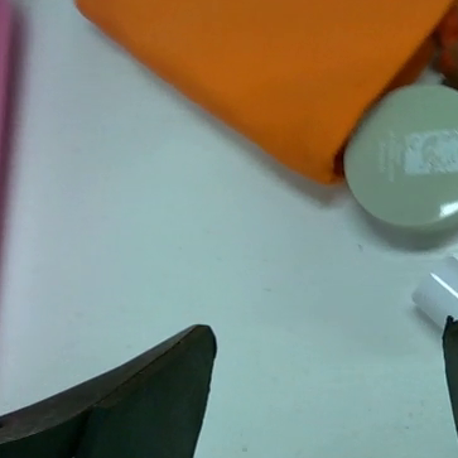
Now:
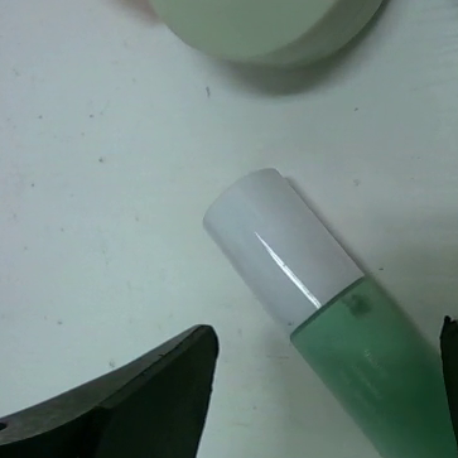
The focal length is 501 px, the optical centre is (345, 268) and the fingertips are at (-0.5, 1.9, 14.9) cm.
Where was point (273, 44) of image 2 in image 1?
[428, 219]
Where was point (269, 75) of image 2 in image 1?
[404, 240]
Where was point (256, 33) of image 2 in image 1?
[421, 213]
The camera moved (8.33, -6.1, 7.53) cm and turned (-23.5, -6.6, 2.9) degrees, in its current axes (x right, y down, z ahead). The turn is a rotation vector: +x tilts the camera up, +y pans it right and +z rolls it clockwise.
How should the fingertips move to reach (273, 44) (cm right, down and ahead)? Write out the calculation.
In image 1: (428, 219)
Lens distortion: small
Without the rotation = (428, 219) rotated by (23.5, 6.6, -2.9) degrees = (497, -23)
Shift in x = 497 − 273 = 224 px
Pixels from centre = 497 − 345 = 152 px
Depth = (focal length × move right − pixels from centre × move ahead) ÷ shift = (501 × 8.33 − 152 × 7.53) ÷ 224 = (4173.33 − 1144.56) ÷ 224 = 3028.77 ÷ 224 = 13.5 cm
Right of the camera = (x − centre x) × depth ÷ focal length = (273 − 345) × 13.5 ÷ 501 = -1.9 cm
Down from the camera = (y − centre y) × depth ÷ focal length = (44 − 268) × 13.5 ÷ 501 = -6.0 cm
From the fingertips = (right, down, depth) − fingertips = (-1.9, -6.0, 13.5) − (-0.5, 1.9, 14.9) = (-1.4, -7.9, -1.4) cm
If I closed now, would that point be between the fingertips? no
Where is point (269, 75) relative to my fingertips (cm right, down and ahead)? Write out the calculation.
In image 1: (404, 240)
Lens distortion: small
Without the rotation = (404, 240) rotated by (23.5, 6.6, -2.9) degrees = (468, 7)
Shift in x = 468 − 269 = 199 px
Pixels from centre = 468 − 345 = 123 px
Depth = (focal length × move right − pixels from centre × move ahead) ÷ shift = (501 × 8.33 − 123 × 7.53) ÷ 199 = (4173.33 − 926.19) ÷ 199 = 3247.14 ÷ 199 = 16.3 cm
Right of the camera = (x − centre x) × depth ÷ focal length = (269 − 345) × 16.3 ÷ 501 = -2.5 cm
Down from the camera = (y − centre y) × depth ÷ focal length = (75 − 268) × 16.3 ÷ 501 = -6.3 cm
From the fingertips = (right, down, depth) − fingertips = (-2.5, -6.3, 16.3) − (-0.5, 1.9, 14.9) = (-2.0, -8.2, 1.4) cm
If I closed now, would that point be between the fingertips? no
